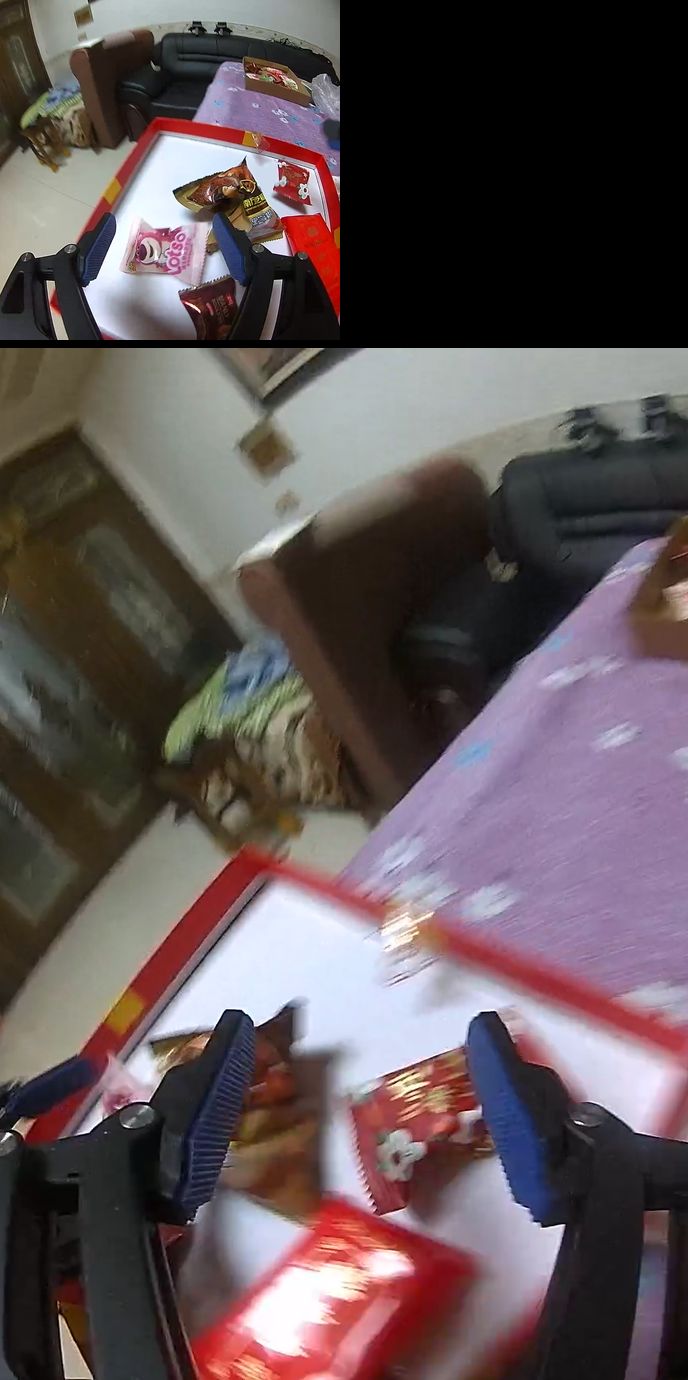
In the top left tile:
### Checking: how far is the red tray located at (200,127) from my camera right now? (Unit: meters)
0.219 m

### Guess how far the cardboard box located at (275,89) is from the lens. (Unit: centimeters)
33.9 cm

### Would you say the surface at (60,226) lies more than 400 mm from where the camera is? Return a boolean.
true

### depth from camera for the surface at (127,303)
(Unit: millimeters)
107 mm

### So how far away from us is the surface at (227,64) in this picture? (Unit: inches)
21.5 in

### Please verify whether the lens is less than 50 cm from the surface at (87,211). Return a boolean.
false

